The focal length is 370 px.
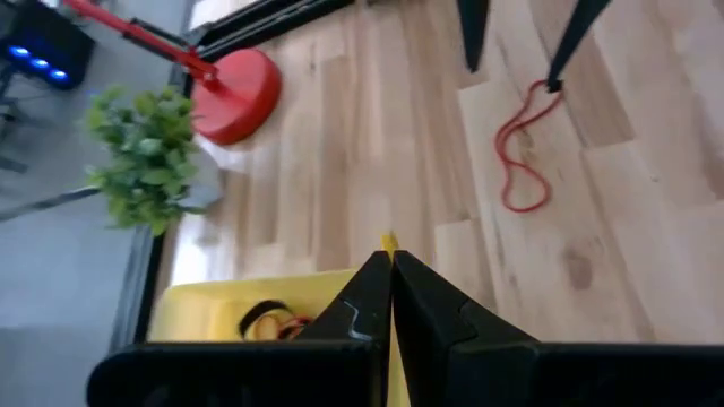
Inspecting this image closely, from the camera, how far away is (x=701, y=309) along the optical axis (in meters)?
0.242

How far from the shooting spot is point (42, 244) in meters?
2.390

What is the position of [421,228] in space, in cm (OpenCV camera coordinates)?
(5.4, 2.1, 34.8)

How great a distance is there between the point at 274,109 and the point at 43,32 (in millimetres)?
3558

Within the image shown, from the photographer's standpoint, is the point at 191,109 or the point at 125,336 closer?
the point at 191,109

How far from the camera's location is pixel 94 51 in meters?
3.169

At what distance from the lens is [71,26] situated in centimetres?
299.3

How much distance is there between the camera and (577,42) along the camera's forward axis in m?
0.222

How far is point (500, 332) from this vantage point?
6.1 centimetres

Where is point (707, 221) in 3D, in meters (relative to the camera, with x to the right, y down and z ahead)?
(0.245, 0.010, 0.259)

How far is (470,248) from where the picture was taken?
12.69 inches

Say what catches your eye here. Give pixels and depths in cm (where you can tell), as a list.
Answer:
- yellow bin [215, 305]: 41.0 cm
- tan rubber band [388, 240]

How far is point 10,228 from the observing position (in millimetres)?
2637

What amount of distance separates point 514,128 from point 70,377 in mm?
2374

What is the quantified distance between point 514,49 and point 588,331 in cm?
27.9

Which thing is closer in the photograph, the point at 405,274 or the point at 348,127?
the point at 405,274

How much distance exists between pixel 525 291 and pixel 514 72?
21.8 centimetres

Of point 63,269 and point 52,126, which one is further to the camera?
point 52,126
